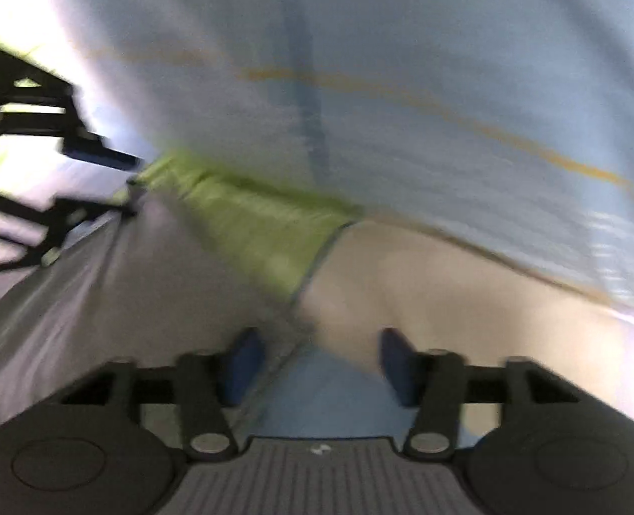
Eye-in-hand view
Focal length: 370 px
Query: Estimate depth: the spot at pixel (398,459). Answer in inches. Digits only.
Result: 2.1
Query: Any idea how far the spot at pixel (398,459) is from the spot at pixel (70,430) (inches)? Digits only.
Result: 2.3
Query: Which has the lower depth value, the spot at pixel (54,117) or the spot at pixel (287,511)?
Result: spot at pixel (287,511)
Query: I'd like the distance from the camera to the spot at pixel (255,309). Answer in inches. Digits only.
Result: 7.7
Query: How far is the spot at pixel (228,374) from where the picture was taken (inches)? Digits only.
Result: 3.7
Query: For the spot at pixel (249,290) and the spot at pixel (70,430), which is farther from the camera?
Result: spot at pixel (249,290)
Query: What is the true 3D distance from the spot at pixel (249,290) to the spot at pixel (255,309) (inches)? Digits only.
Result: 0.5
